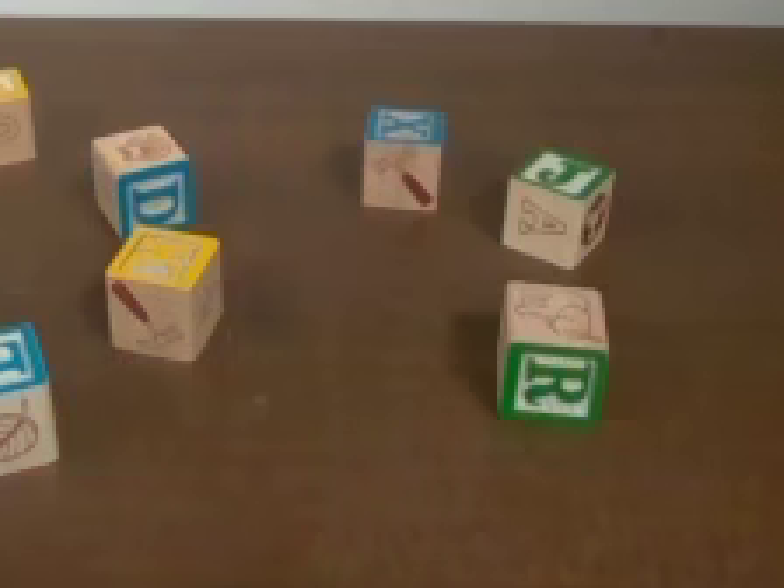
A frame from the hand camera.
<question>Sweeping your eyes left to right across the picture, which one do you see second, the green block seen at (x=554, y=376) or the cube seen at (x=166, y=274)?</question>
<answer>the green block</answer>
<question>Which half, top or bottom, does the green block seen at (x=554, y=376) occupy after the frame is given a three-quarter turn anticlockwise?</question>
<answer>bottom</answer>
